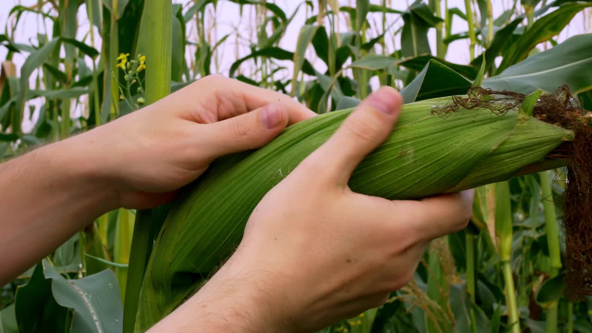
Relative to the camera, the corn cob at (378, 174) sits at a depth of 0.428 metres.
Relative to the camera, the surface at (237, 276) sits at a depth of 0.396 metres.
The camera is separated from the surface at (378, 279) by 0.432 metres.
Relative to the camera, the surface at (83, 161) sits at a depth of 0.479 metres.
The corn cob at (378, 174) and the surface at (378, 279) sit about 0.061 metres from each other.
Seen from the camera, the surface at (145, 279) lies at a depth of 0.465 metres.
